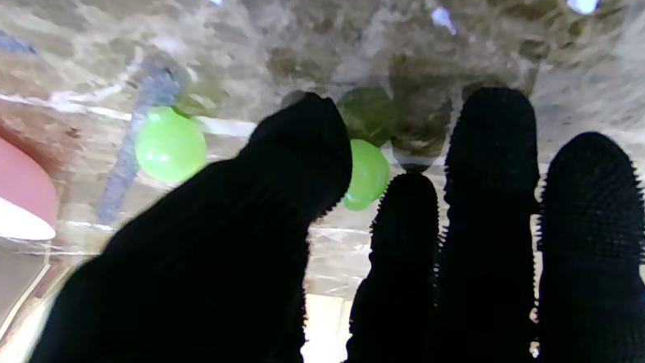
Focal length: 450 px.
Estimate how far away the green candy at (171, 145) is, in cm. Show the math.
Physical span ≈ 1.9 cm
Edges: (151, 175), (189, 119)
Apparent span = √((189 − 151)² + (175 − 119)²) = 68 px
Depth = focal length × physical span ÷ apparent span = 450 × 1.9 ÷ 68 = 12.6 cm
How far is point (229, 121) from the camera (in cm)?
13.0
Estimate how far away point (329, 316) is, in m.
0.42
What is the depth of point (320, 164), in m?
0.08
